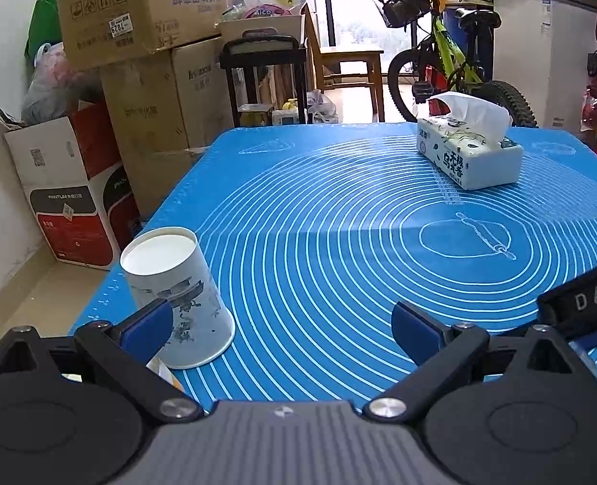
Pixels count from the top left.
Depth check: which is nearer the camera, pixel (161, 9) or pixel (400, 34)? pixel (161, 9)
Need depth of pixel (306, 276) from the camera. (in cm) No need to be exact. 29
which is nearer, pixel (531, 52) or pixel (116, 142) pixel (116, 142)
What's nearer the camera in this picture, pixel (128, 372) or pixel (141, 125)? pixel (128, 372)
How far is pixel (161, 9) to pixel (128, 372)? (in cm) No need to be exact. 76
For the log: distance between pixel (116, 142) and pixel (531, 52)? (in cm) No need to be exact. 161
